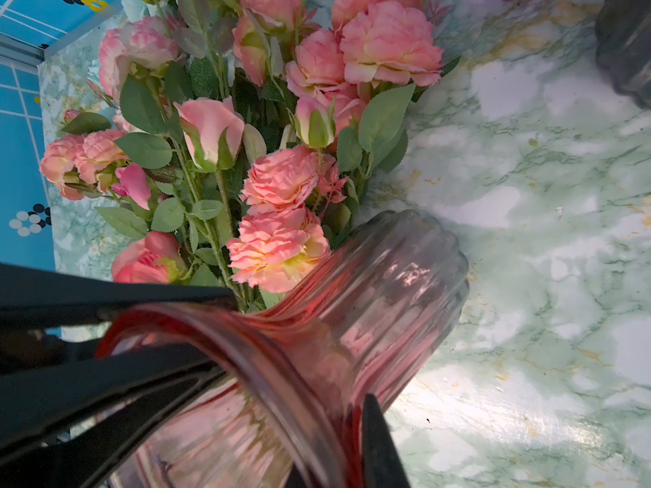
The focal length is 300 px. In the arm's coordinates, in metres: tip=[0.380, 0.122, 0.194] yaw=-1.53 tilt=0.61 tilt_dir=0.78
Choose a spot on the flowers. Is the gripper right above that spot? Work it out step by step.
Flowers: pixel (281, 189)
Going straight down, the gripper lands at: (428, 298)
Error right in the image ~ -0.088 m
Error up in the image ~ 0.083 m
Image right, in the arm's axes = (cos(yaw), sin(yaw)) = (cos(-1.53), sin(-1.53)) = (0.041, -0.999)
Image up, in the arm's axes = (-sin(yaw), cos(yaw)) = (0.999, 0.041)
Move = error right * image right + error up * image up = -0.088 * (0.041, -0.999) + 0.083 * (0.999, 0.041) = (0.079, 0.091) m
Goal = tip + move = (0.380, 0.122) + (0.079, 0.091) = (0.459, 0.213) m
Distance to move = sqrt(0.079**2 + 0.091**2) = 0.121 m
Lined up (within 0.02 m)? 0.121 >= 0.02, so no
